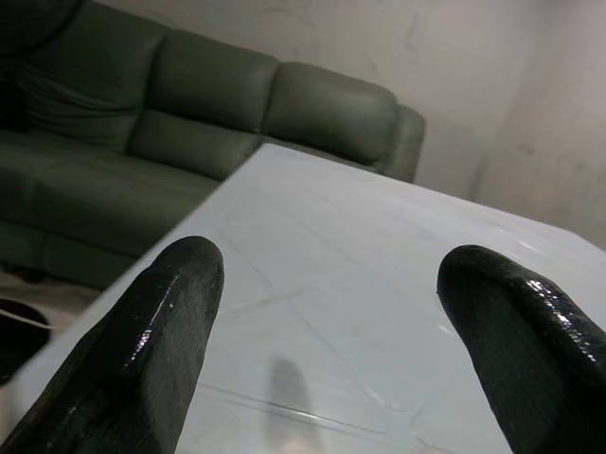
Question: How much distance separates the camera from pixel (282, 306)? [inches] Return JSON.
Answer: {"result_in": 10.7}

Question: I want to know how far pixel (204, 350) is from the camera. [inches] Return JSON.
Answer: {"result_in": 3.6}

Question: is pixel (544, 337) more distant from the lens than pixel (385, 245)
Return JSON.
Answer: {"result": false}

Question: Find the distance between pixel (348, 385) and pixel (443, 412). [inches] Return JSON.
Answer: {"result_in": 2.2}

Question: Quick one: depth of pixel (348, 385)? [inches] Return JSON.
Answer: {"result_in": 8.6}

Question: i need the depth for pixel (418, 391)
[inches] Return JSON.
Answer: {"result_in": 9.2}

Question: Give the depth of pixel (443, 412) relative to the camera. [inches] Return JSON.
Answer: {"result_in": 8.7}

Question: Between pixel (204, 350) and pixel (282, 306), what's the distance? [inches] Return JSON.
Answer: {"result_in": 7.3}

